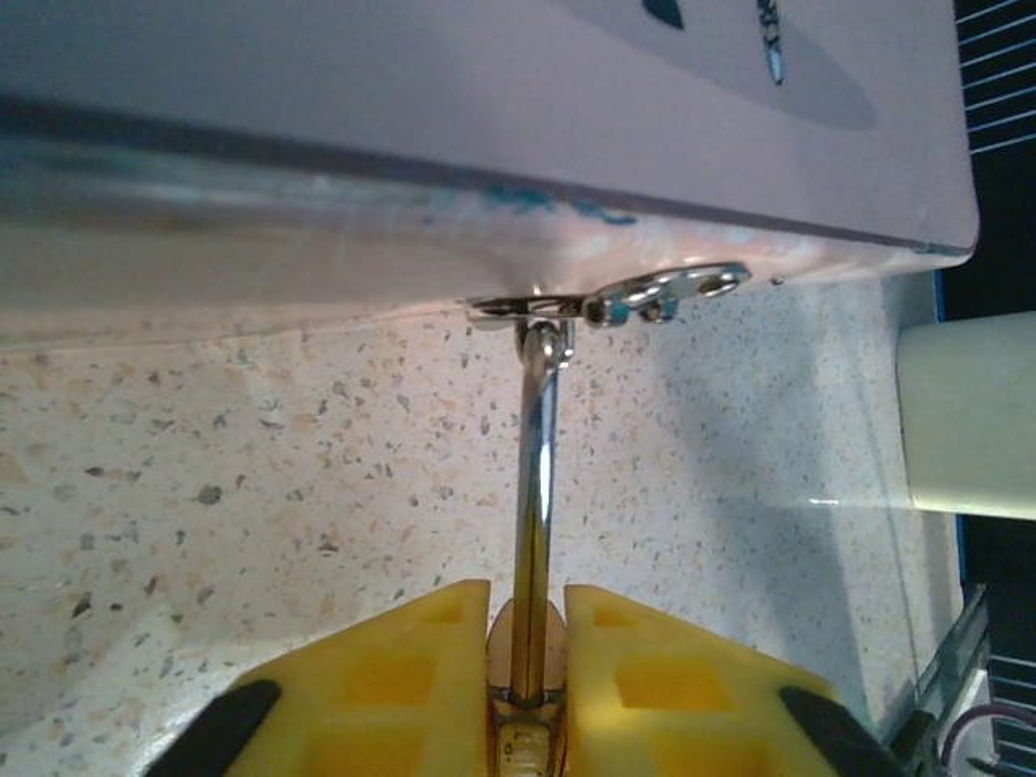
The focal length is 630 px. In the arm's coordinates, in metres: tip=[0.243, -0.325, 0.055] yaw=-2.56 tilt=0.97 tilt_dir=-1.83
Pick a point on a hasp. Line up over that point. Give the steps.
Hasp: pixel (648, 297)
Going straight down, the gripper lands at: (361, 578)
Error right in the picture ~ -0.012 m, ignoring height (the point only appears right of the landing spot because of the viewpoint)
Error up in the picture ~ 0.042 m
Picture right, in the arm's axes = (cos(yaw), sin(yaw)) = (cos(-2.56), sin(-2.56)) = (-0.836, -0.549)
Picture up, in the arm's axes = (-sin(yaw), cos(yaw)) = (0.549, -0.836)
Move = error right * picture right + error up * picture up = -0.012 * (-0.836, -0.549) + 0.042 * (0.549, -0.836) = (0.033, -0.029) m
New position = tip + move = (0.243, -0.325) + (0.033, -0.029) = (0.276, -0.354) m
Length of the move = sqrt(0.033**2 + (-0.029)**2) = 0.044 m
Lined up before moving (within 0.02 m)? 0.044 >= 0.02, so no
